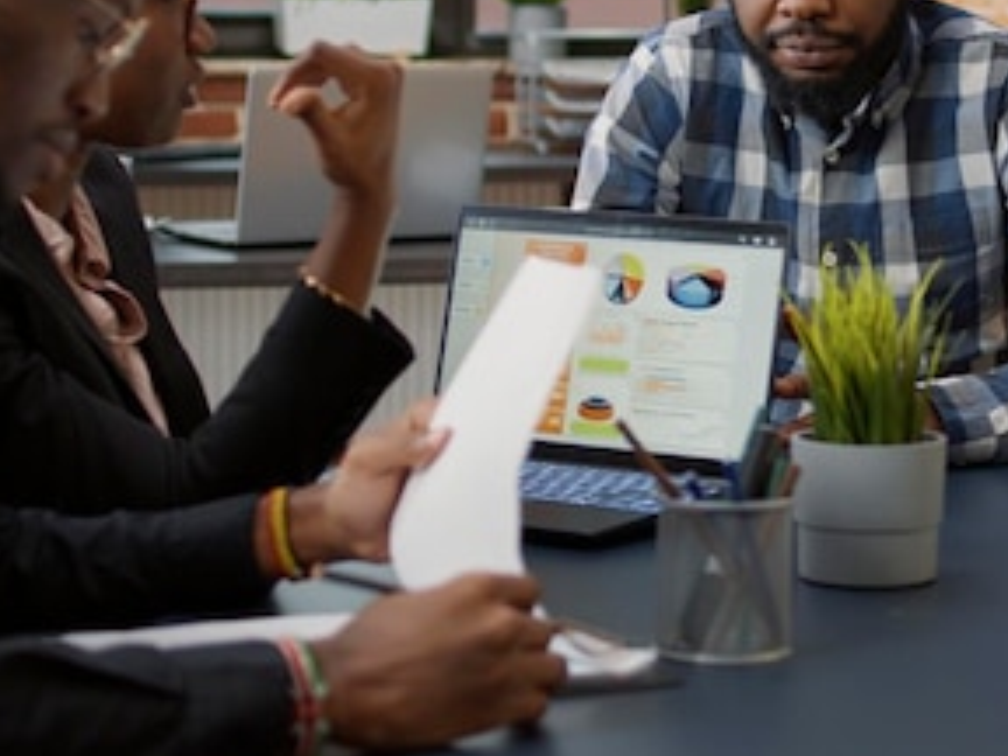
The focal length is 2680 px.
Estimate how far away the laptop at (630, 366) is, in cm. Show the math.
Edges: (434, 377), (773, 377)
Physical size ≈ 28.0 cm
Size in pixels = 773 - 434 = 339 px
Depth = focal length · physical size / size in pixels = 2680 · 28.0 / 339 = 221.4 cm
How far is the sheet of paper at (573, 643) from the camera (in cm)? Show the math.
Edges: (62, 635), (660, 673)
Physical size ≈ 37.2 cm
Size in pixels = √((660 - 62)² + (673 - 635)²) = 599 px
Depth = focal length · physical size / size in pixels = 2680 · 37.2 / 599 = 166.4 cm
